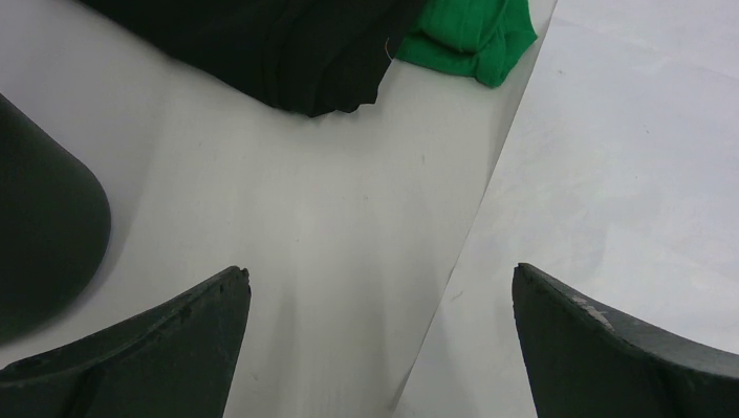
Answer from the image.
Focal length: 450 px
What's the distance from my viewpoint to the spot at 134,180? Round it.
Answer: About 23 cm.
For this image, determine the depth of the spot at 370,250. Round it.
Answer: About 21 cm.
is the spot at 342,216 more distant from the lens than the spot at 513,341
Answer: Yes.
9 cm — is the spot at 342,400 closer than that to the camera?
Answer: No.
